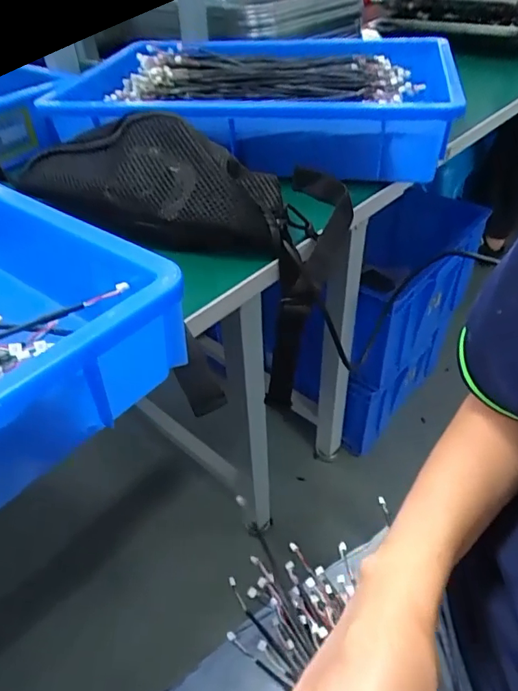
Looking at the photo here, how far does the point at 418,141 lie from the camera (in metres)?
0.456

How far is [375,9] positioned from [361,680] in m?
1.243

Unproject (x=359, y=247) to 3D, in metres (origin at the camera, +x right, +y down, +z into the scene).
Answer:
(0.154, -0.150, 0.756)

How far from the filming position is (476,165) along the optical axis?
1.135 m

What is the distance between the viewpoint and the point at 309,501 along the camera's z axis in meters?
1.084

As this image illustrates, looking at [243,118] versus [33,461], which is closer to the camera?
[33,461]

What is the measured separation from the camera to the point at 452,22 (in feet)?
2.601

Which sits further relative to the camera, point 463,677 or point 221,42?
point 221,42

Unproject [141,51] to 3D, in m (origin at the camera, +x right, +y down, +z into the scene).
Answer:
(-0.143, -0.358, 0.604)

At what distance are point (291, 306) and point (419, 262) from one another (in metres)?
0.797

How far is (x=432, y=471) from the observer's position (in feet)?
1.081

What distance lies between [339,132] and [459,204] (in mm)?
723

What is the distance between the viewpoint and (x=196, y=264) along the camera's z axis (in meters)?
0.435

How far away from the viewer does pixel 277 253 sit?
0.404 metres

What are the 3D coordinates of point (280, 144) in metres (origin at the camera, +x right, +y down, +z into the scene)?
(0.022, -0.200, 0.493)

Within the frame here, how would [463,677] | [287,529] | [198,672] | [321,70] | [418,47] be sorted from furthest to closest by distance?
[287,529] → [418,47] → [321,70] → [198,672] → [463,677]

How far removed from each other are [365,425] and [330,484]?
0.598ft

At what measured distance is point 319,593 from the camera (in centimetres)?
38.6

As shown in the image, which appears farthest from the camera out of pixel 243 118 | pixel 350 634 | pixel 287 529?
pixel 287 529

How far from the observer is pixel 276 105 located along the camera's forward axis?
465 mm

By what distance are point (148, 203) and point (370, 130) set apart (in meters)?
0.214

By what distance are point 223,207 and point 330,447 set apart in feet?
2.553
